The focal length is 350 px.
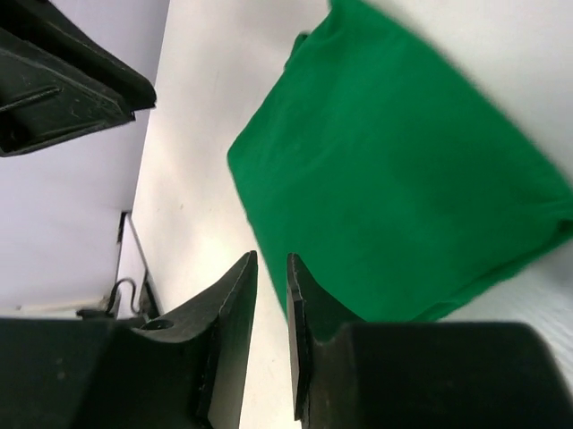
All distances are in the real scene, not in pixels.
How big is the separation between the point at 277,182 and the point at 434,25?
155mm

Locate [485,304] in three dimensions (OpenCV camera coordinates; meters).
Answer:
(0.109, 0.046, 0.190)

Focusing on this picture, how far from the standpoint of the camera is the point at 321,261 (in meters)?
0.26

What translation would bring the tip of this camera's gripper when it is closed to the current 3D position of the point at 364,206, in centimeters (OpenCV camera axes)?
(5.8, -2.6, 8.2)

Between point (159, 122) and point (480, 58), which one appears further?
point (159, 122)

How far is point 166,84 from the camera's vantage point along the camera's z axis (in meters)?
0.61

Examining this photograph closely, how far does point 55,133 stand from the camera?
187mm

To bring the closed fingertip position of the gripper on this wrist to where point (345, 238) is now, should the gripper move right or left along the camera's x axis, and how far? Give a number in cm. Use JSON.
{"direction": "right", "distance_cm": 4.6}

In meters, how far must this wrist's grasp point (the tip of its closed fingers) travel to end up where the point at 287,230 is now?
0.13

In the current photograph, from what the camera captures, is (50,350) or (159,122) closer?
(50,350)

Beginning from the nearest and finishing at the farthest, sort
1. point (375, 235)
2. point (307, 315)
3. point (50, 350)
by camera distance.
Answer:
point (50, 350)
point (307, 315)
point (375, 235)

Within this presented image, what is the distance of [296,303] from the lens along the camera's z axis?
9.1 cm

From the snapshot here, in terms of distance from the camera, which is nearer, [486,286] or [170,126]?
[486,286]

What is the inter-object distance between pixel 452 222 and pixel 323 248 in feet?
0.29

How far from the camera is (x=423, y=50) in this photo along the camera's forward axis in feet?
0.70

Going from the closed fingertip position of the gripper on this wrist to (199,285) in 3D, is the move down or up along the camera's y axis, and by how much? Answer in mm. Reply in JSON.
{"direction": "down", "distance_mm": 77}

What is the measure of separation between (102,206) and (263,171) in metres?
0.64

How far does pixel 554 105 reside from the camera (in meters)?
0.17

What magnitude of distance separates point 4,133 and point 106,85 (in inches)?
2.41

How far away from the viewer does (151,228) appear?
0.69 m

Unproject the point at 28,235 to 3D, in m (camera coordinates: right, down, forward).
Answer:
(-0.563, 0.034, 0.755)

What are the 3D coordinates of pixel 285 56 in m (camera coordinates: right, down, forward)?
(-0.002, -0.156, 0.334)

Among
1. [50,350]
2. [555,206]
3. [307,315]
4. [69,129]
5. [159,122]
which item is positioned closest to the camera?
[50,350]

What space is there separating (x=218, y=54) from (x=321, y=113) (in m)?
0.25

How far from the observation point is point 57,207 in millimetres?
754

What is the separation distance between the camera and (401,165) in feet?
0.71

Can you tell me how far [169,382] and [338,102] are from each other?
0.25m
